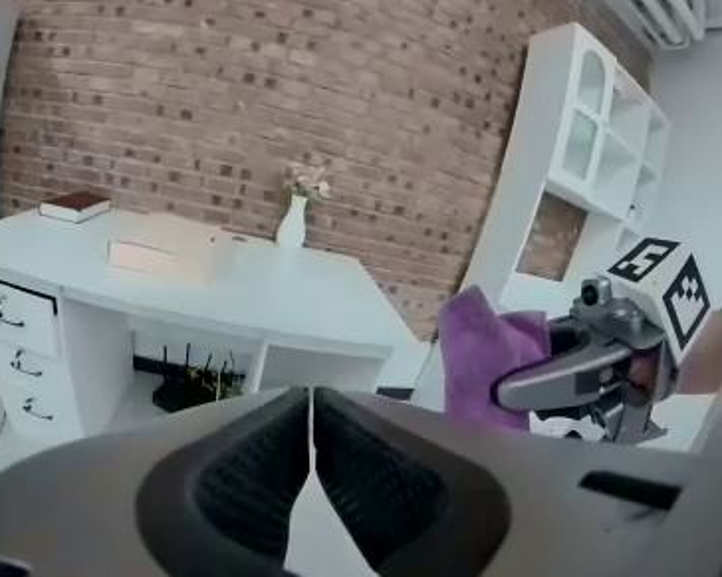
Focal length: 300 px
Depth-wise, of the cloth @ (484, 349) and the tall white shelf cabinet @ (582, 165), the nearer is the cloth.
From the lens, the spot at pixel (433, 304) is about 63 in away.
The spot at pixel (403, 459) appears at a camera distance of 3 in.
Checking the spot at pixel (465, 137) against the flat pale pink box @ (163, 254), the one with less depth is the flat pale pink box @ (163, 254).
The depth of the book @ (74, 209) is 27 in.
